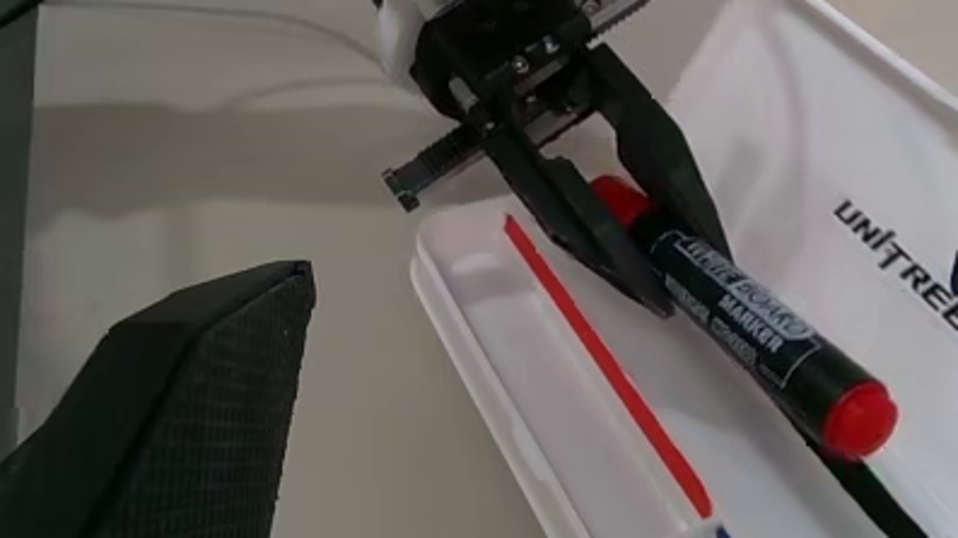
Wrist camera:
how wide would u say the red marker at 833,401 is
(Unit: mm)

18

